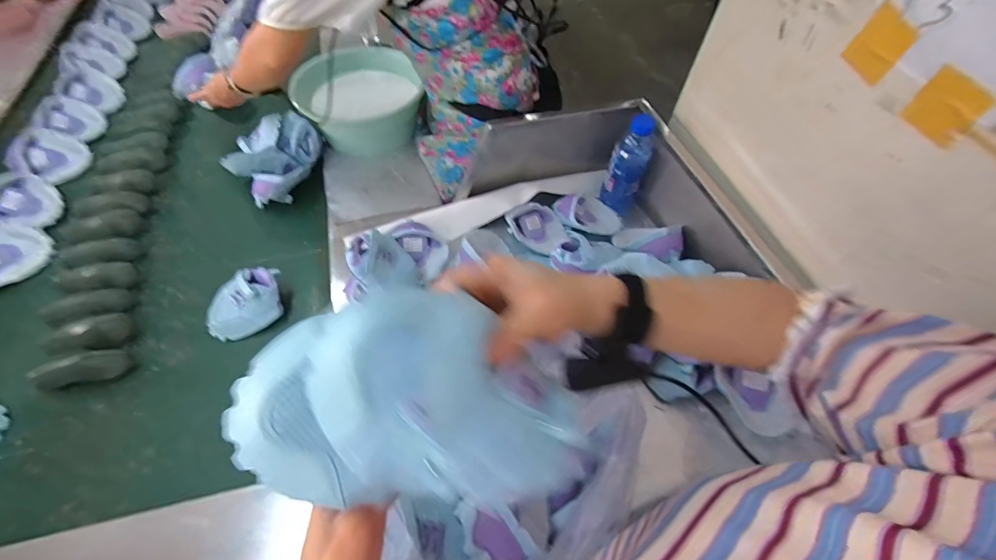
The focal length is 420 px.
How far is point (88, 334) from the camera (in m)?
0.70
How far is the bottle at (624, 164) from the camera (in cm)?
84.9
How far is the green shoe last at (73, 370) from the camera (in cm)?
69.7
